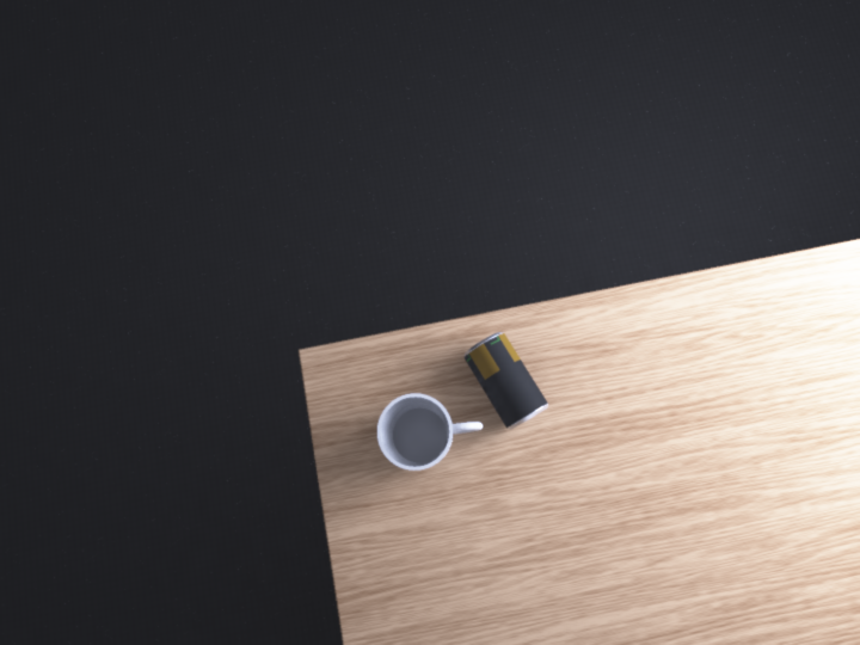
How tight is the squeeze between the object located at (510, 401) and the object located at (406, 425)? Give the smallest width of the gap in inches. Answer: 1.3
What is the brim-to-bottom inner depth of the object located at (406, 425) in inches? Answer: 4.6
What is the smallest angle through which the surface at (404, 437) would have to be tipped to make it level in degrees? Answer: 0
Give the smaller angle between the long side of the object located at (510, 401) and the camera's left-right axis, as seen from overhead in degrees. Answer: 60
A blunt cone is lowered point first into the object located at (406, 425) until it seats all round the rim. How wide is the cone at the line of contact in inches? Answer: 3.4
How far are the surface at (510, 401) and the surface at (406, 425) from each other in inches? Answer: 6.2
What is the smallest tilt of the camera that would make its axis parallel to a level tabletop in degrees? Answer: 78
